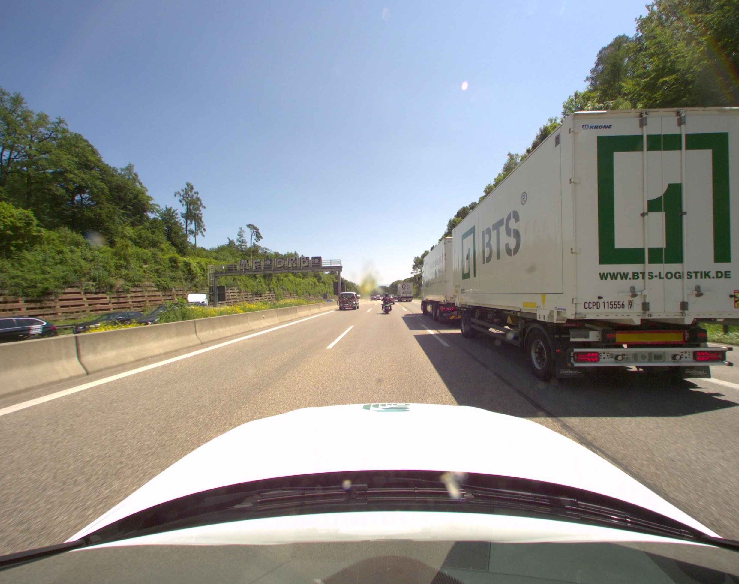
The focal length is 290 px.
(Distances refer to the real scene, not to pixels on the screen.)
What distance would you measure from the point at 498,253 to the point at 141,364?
8.63 m

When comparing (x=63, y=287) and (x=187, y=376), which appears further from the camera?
(x=63, y=287)

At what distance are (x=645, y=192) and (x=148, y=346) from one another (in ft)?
33.9

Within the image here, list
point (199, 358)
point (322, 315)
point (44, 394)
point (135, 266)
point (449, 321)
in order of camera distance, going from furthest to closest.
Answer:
point (135, 266), point (322, 315), point (449, 321), point (199, 358), point (44, 394)

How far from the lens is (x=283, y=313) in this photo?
17642 mm

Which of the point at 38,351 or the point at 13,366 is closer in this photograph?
the point at 13,366

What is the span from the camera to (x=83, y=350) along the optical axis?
20.3 ft

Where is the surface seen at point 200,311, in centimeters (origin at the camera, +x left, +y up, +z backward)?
(671, -79, -1194)

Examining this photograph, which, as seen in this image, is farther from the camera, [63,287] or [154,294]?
[154,294]

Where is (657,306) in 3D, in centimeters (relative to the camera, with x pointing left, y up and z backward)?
(-348, -17, -336)

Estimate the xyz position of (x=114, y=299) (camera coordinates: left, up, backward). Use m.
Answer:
(27.57, -0.80, -32.88)

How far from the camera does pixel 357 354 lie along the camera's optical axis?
7.39 m

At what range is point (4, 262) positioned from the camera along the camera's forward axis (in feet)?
80.5

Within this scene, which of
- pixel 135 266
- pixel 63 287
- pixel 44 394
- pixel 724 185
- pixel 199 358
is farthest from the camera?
pixel 135 266

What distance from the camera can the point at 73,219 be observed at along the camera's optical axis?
53.7 meters

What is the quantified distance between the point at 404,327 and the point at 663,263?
1041cm

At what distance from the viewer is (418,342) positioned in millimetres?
8970

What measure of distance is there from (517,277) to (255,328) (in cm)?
1140

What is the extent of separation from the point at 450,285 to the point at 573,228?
8.35m

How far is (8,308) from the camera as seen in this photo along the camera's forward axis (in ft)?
78.1

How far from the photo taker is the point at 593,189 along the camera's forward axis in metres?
3.51

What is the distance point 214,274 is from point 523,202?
1903 inches

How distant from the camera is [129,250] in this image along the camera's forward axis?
3705cm
